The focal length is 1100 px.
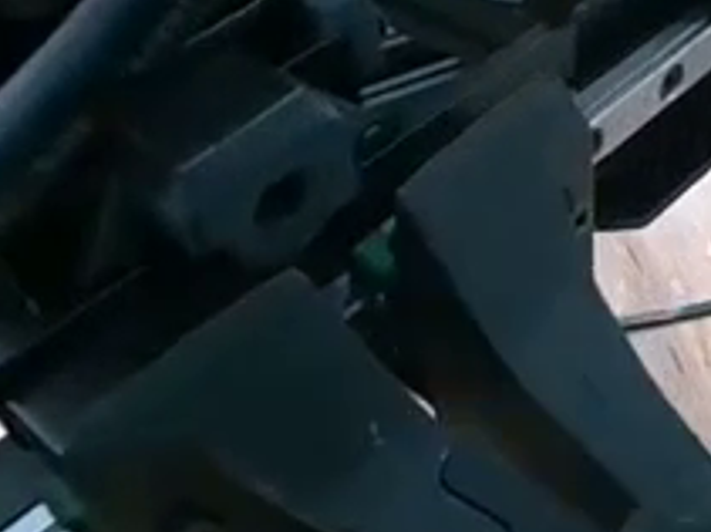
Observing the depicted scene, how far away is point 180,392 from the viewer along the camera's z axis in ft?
0.362

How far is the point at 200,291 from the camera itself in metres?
0.123

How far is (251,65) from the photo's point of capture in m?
0.124

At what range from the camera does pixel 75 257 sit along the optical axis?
12.5cm

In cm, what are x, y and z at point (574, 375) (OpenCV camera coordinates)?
(2.4, 1.2, 11.8)

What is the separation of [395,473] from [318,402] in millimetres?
11

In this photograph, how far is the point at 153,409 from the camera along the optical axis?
0.109 meters

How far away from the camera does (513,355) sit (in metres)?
0.119

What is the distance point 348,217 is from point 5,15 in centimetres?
4.0

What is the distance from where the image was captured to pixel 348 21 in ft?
0.470

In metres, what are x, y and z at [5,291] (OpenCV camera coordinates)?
(-0.035, 0.003, 0.125)

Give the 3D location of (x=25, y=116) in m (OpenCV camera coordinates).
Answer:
(-0.026, -0.012, 0.097)

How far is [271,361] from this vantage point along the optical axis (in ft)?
0.372

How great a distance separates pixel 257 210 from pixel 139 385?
24 millimetres

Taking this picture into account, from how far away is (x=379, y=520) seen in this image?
112 mm
